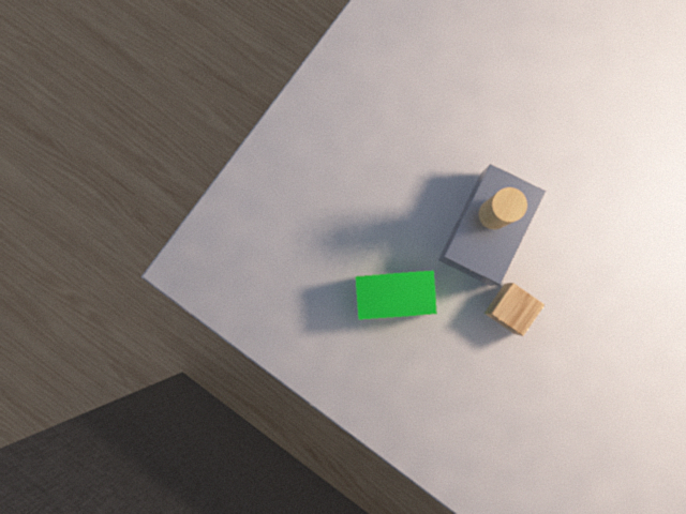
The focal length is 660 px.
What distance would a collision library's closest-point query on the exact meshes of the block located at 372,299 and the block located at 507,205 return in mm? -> 17
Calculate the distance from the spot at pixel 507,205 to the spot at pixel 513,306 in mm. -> 127
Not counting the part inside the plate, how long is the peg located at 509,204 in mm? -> 69
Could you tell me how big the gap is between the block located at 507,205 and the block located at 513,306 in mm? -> 11
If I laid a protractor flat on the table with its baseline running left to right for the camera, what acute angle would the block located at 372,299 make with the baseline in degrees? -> 4
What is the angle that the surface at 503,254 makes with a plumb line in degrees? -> 90
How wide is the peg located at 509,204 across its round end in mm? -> 32
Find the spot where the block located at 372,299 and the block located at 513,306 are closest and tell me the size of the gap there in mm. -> 56
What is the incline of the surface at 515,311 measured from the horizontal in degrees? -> 0
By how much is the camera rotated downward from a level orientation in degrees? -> 86
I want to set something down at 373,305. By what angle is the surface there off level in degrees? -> 0
